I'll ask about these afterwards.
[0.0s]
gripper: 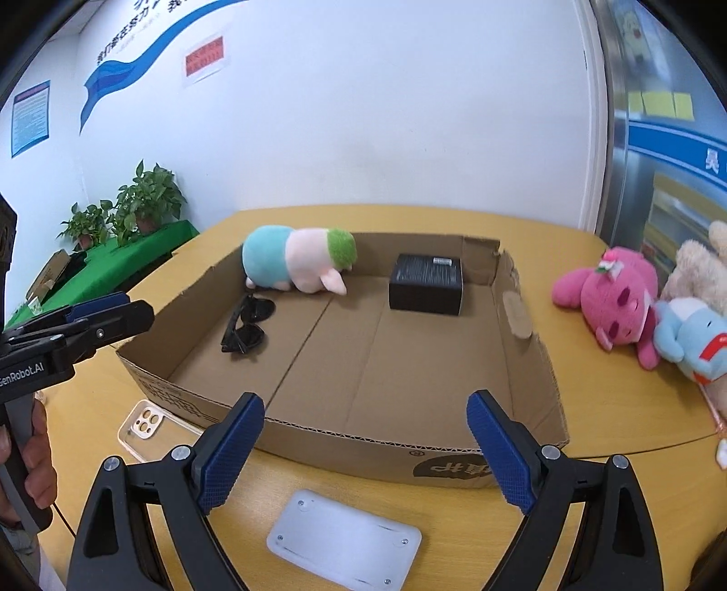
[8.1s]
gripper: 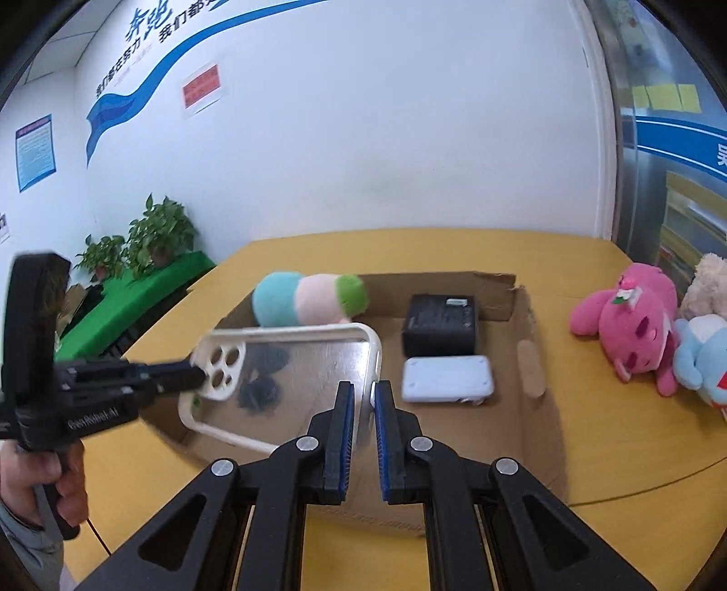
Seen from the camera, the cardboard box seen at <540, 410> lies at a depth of 0.218 m.
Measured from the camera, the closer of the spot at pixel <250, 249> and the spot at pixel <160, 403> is the spot at pixel <160, 403>.
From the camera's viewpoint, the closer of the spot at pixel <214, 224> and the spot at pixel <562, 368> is the spot at pixel <562, 368>.
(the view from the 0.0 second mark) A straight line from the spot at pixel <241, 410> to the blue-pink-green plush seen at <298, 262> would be 0.325 m long.
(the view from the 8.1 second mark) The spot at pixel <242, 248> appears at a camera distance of 1.015 m.
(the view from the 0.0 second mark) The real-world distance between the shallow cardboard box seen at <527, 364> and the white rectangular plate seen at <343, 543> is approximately 0.224 m.
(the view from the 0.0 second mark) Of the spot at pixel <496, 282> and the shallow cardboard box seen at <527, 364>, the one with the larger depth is the spot at pixel <496, 282>.
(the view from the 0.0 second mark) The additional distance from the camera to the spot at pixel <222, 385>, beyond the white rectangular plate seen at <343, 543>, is 0.150 m.
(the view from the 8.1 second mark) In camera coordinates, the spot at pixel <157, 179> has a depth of 1.008 m.
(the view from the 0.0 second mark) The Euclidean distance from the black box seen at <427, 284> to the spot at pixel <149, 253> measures 1.191 m.
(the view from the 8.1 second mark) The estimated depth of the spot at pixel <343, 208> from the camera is 0.892 m.
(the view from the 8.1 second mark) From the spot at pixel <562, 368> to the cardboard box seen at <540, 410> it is 0.143 m.
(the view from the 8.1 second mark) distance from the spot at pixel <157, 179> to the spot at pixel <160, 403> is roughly 1.337 m
